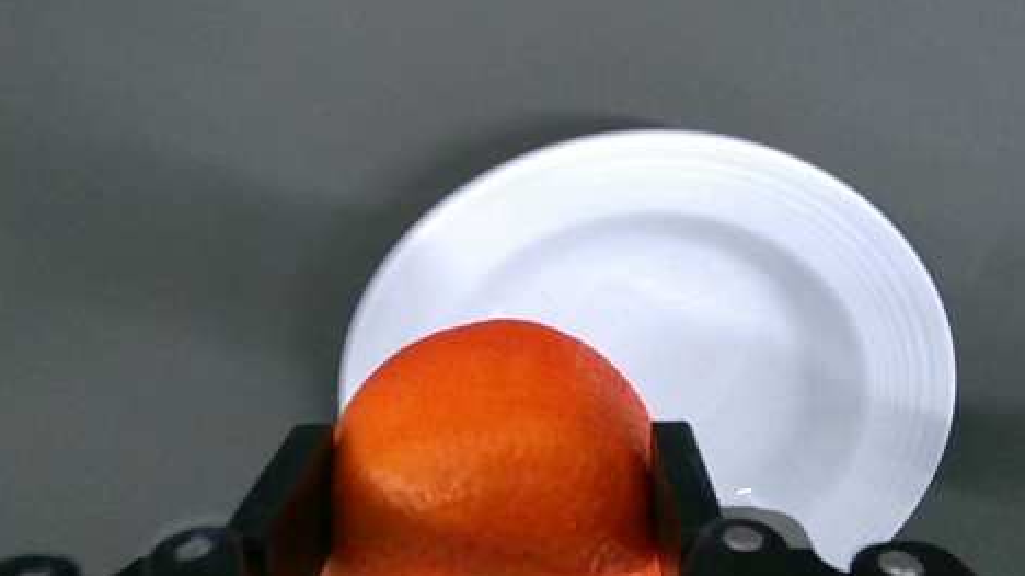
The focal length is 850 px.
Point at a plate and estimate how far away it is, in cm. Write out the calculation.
Position in the image: (763, 305)
Endpoints: (410, 229), (954, 405)
Size in the image = sqrt((954 - 410)**2 + (405 - 229)**2) = 572 px
Physical size ~ 21.4 cm
Distance from the camera = focal length * physical size / size in the image = 850 * 21.4 / 572 = 31.8 cm
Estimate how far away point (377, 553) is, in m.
0.143
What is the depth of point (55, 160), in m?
0.315
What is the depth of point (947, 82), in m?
0.304
